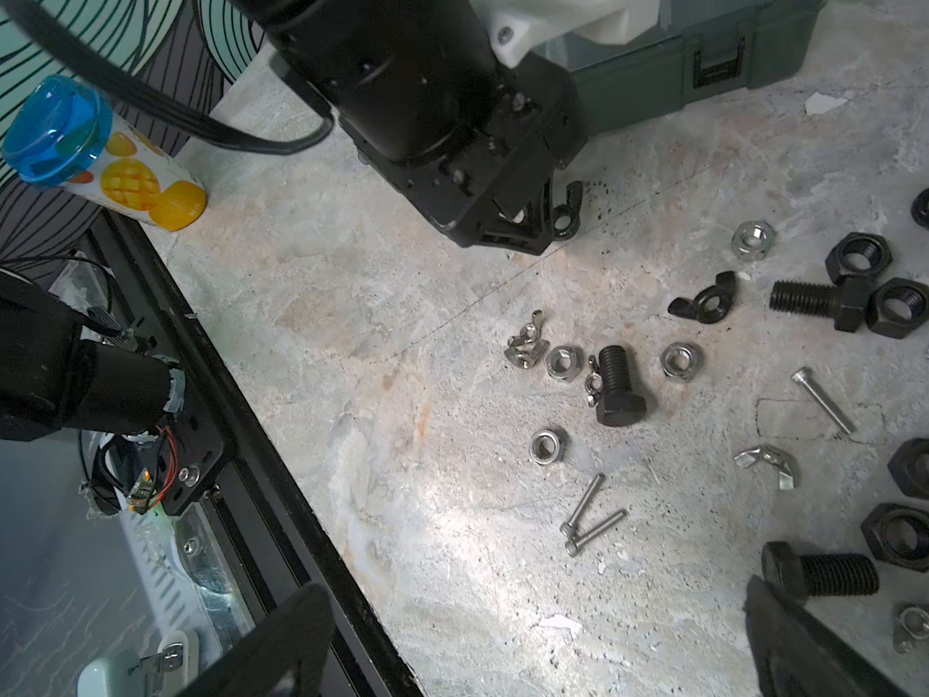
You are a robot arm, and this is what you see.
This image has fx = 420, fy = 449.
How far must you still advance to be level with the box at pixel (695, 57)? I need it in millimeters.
233 millimeters

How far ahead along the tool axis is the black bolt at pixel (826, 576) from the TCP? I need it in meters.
0.063 meters

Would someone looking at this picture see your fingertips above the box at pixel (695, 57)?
no

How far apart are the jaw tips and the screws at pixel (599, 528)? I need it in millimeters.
139 millimeters

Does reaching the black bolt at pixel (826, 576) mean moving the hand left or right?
right

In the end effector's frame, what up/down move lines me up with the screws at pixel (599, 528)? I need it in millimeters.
down by 84 millimeters

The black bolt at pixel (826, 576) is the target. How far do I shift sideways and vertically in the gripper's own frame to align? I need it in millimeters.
right by 129 millimeters, then down by 68 millimeters

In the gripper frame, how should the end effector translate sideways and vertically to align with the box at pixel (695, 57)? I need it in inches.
right by 3.8 inches, then up by 5.1 inches

